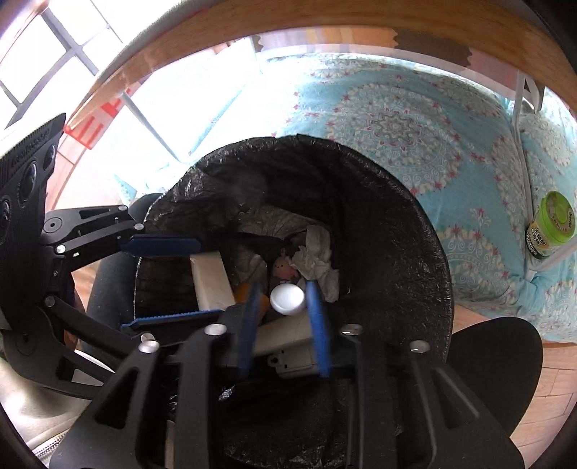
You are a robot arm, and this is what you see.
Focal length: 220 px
Euclidean the small round white cap near <287, 298>–the surface at <392, 233>: 7.4 cm.
the small round white cap near <287, 298> range from camera: 12.0 cm.
range to the surface at <473, 235>: 21.5 cm.
the surface at <321, 254> camera range: 24.1 cm.
the surface at <392, 233> camera distance: 12.6 cm.
estimated 3D distance, the surface at <414, 388> to the surface at <225, 347>: 6.5 cm.
